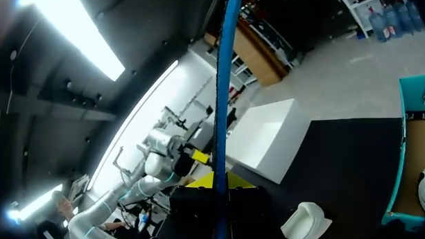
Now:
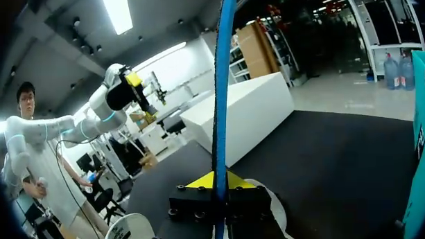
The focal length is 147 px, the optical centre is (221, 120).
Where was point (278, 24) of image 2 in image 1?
[257, 13]
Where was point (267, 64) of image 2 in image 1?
[263, 55]
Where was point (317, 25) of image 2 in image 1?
[294, 0]
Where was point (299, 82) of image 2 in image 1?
[297, 61]
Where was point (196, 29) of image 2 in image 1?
[182, 43]
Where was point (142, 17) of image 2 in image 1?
[128, 53]
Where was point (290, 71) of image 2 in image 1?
[285, 53]
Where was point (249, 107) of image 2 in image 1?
[281, 140]
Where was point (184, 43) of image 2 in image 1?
[177, 62]
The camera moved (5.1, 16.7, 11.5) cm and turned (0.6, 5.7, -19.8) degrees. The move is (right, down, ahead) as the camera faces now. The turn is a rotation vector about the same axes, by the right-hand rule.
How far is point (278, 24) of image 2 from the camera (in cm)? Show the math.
Match in image 1: (257, 13)
Lens distortion: too large to triangulate
Depth by eye ≈ 264.8 cm
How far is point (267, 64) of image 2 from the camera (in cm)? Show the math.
Match in image 1: (263, 55)
Lens distortion: too large to triangulate
Depth by eye ≈ 303.1 cm
